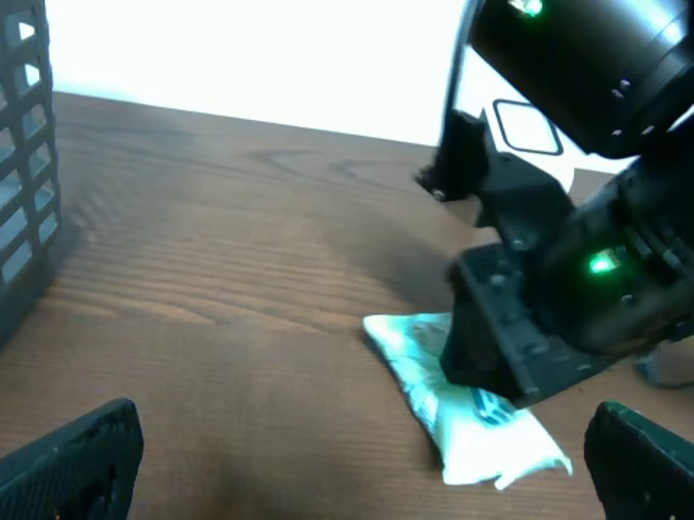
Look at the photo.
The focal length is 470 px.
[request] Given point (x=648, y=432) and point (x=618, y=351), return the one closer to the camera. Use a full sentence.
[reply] Comparing point (x=648, y=432) with point (x=618, y=351), the nearer to the camera is point (x=648, y=432).
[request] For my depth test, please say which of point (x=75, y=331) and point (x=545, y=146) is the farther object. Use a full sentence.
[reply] Out of point (x=75, y=331) and point (x=545, y=146), the one further from the camera is point (x=545, y=146).
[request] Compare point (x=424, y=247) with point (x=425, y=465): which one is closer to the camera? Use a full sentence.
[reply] Comparing point (x=424, y=247) with point (x=425, y=465), the nearer to the camera is point (x=425, y=465).
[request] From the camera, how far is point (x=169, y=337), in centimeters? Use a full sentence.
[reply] Seen from the camera, point (x=169, y=337) lies at a depth of 30.3 cm.
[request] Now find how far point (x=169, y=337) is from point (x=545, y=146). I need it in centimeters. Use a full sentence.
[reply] The distance from point (x=545, y=146) to point (x=169, y=337) is 40.3 cm.
